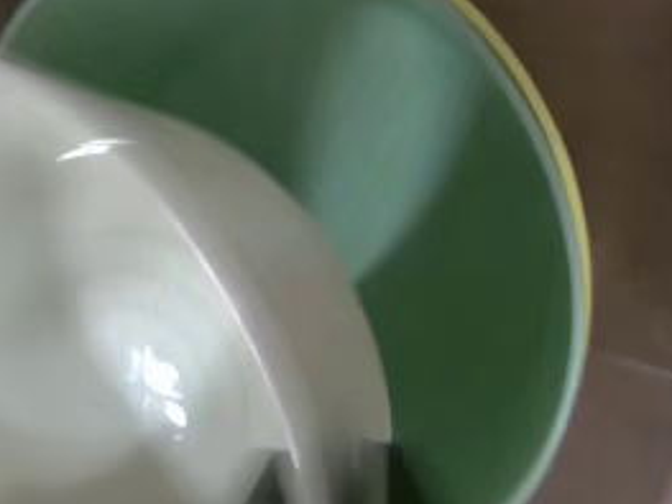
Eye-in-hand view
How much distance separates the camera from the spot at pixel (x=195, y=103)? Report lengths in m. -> 0.171 metres
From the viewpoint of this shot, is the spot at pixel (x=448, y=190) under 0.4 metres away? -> yes
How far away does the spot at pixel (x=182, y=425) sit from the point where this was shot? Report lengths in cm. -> 14.4 centimetres
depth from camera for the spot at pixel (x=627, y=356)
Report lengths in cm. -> 17.6 centimetres
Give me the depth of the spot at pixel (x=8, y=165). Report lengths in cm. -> 13.6 centimetres
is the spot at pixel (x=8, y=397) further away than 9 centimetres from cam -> yes
